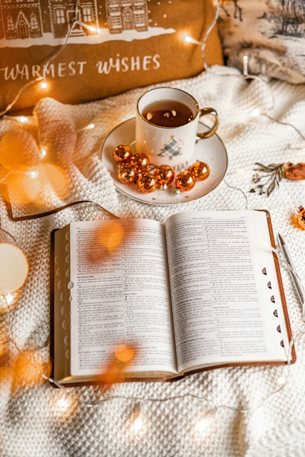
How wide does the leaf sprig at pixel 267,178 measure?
0.049 m
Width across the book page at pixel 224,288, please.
The book page at pixel 224,288: about 0.137 m.
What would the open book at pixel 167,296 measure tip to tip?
around 0.298 m
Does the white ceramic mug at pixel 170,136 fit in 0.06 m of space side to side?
No
